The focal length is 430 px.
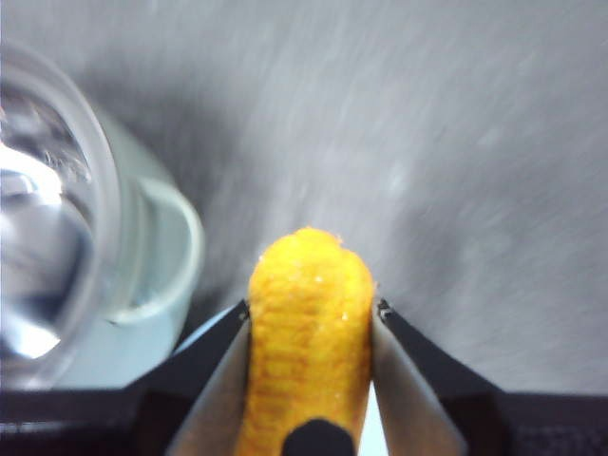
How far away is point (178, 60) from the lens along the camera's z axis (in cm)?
38.6

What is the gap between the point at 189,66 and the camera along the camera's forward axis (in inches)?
15.09

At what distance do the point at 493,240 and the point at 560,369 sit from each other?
0.325 feet

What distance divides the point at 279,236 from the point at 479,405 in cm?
27.4

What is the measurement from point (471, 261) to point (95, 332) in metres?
0.254

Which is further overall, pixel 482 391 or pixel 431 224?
pixel 431 224

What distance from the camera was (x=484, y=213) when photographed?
0.333m

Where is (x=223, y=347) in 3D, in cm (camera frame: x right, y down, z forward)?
(-2.0, 2.7, 9.7)

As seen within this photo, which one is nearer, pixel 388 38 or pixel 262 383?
pixel 262 383

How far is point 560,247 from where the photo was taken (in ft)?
1.060

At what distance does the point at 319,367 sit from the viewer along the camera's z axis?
0.106 metres

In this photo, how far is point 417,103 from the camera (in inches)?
14.27

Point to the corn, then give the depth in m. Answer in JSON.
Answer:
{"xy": [309, 361], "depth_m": 0.106}

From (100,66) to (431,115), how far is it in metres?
0.296

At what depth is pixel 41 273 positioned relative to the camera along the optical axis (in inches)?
11.69

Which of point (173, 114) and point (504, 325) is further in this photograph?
point (173, 114)

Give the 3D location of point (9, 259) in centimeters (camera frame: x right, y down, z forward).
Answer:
(-21.0, 2.3, 29.8)

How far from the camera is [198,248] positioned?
20.8 centimetres
